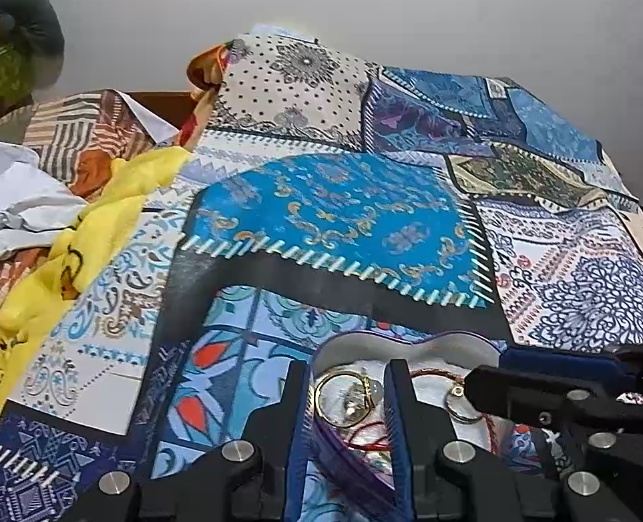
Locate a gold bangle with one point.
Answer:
[343,402]

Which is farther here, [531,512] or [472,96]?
[472,96]

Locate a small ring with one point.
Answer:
[460, 408]

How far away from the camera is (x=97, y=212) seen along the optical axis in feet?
1.137

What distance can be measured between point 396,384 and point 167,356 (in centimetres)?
16.0

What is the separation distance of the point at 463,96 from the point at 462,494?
86.7cm

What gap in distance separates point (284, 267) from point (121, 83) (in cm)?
148.3

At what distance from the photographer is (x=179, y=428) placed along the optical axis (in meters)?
0.177

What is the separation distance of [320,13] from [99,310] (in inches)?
53.38

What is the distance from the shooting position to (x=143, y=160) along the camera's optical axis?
1.630ft

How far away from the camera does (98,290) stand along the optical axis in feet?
0.792

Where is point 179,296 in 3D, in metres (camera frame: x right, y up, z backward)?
(-0.086, -0.021, -0.238)

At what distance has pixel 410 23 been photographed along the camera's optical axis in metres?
1.277

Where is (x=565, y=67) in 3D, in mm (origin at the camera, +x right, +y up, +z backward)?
(1002, 821, -1354)

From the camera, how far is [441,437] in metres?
0.083

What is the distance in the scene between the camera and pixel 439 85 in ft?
2.593

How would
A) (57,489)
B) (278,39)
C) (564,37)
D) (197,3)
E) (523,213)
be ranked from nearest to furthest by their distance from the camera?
(57,489)
(523,213)
(278,39)
(197,3)
(564,37)

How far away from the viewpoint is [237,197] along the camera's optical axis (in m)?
0.287

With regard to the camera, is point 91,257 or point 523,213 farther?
point 523,213
